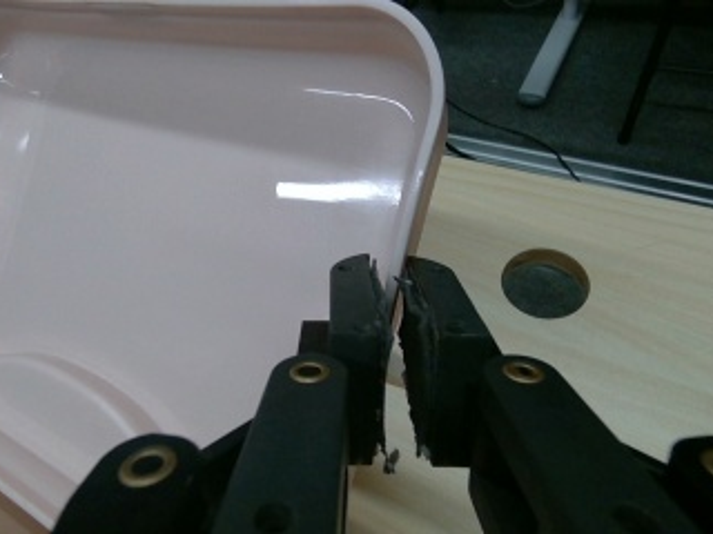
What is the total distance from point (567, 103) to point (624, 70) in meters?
0.192

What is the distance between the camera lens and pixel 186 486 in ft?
0.174

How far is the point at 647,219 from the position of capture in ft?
1.001

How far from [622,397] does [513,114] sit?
3.808ft

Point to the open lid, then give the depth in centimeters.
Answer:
(174, 223), 19.0 centimeters

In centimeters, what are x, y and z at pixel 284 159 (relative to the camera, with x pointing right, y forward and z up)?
(-2.6, 17.2, 3.9)

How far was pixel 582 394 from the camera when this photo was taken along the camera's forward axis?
253mm

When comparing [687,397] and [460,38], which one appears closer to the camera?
[687,397]

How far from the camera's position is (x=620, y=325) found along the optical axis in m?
0.270

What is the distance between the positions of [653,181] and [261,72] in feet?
3.770

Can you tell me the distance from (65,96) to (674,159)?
1246 millimetres

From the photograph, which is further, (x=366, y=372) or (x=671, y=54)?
(x=671, y=54)

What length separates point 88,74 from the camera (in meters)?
0.210

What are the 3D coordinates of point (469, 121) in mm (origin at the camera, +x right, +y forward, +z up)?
(298, 1292, 388)

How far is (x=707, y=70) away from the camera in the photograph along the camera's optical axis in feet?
4.039

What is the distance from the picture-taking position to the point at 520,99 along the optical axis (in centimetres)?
127.9

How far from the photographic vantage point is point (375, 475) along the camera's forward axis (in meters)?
0.250

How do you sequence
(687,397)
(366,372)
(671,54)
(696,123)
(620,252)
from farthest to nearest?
1. (671,54)
2. (696,123)
3. (620,252)
4. (687,397)
5. (366,372)
